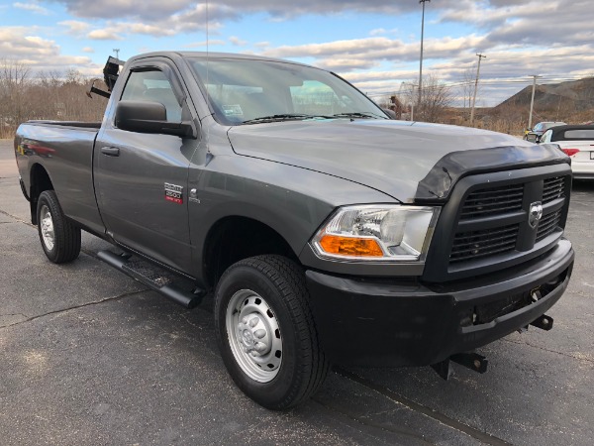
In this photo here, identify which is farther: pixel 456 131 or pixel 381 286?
pixel 456 131

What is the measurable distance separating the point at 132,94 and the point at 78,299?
5.99ft

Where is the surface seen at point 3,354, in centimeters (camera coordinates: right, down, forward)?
(-195, 87, 337)

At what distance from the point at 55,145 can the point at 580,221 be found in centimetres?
767

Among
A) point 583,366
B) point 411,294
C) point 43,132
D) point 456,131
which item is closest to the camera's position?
point 411,294

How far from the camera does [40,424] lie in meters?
2.61

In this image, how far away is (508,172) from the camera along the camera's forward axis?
93.4 inches

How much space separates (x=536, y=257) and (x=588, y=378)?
1.07 m

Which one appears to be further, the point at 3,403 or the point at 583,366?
the point at 583,366

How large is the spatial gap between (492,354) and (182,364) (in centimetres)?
209

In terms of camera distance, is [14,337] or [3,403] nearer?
[3,403]

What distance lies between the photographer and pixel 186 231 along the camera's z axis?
3.16 m

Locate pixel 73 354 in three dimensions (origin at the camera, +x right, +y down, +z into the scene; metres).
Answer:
(-1.49, 0.88, 3.38)

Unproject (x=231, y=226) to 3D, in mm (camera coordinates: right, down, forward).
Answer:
(-382, 20, 2936)

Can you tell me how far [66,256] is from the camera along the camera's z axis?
17.5 feet

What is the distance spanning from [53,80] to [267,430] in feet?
140

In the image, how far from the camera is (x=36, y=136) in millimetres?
5258

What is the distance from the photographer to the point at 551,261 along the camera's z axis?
2785 mm

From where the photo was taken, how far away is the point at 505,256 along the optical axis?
246 cm

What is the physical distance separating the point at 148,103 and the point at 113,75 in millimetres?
3627

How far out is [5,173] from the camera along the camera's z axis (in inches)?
565

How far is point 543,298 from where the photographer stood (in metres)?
2.73

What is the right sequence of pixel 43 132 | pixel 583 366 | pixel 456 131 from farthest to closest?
pixel 43 132 → pixel 583 366 → pixel 456 131
